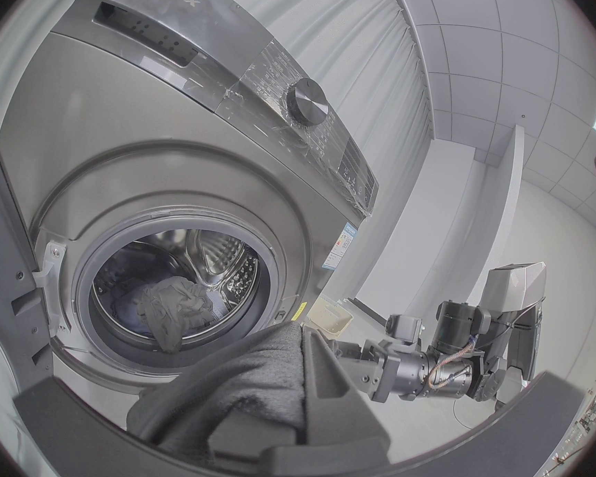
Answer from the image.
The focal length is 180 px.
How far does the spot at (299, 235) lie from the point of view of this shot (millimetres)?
305 millimetres

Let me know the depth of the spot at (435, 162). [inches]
84.8 inches

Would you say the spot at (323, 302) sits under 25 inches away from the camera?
no

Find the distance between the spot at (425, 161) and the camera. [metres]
2.234 metres

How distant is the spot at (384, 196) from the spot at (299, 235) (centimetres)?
171.2 centimetres

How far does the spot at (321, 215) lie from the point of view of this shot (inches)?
12.1 inches

